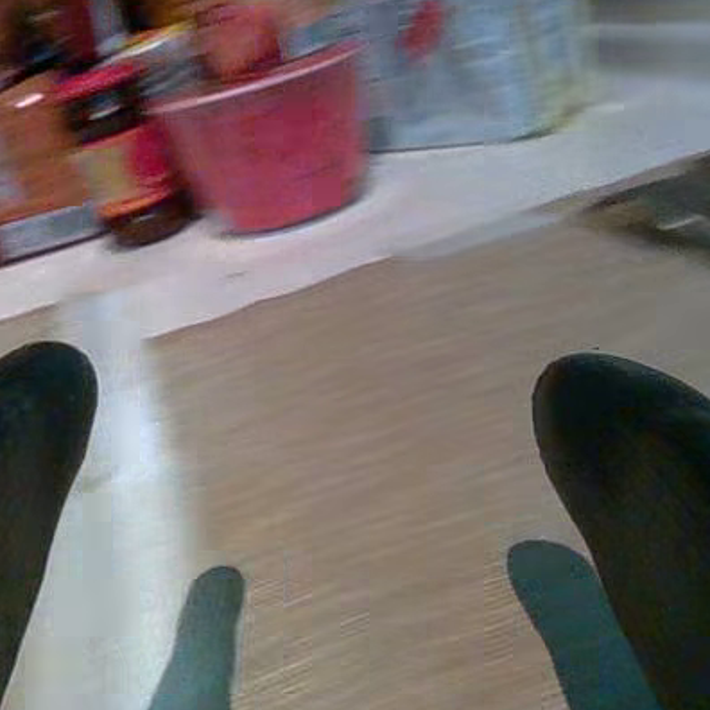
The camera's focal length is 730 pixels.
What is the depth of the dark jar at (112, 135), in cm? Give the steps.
Physical size ≈ 10.6 cm
Edges: (89, 73), (152, 241)
Apparent size = √((152 - 89)² + (241 - 73)²) = 179 px
Distance = focal length × physical size / apparent size = 730 × 10.6 / 179 = 43.2 cm
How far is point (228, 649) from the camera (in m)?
0.155
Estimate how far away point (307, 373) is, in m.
0.255
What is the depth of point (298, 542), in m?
0.179
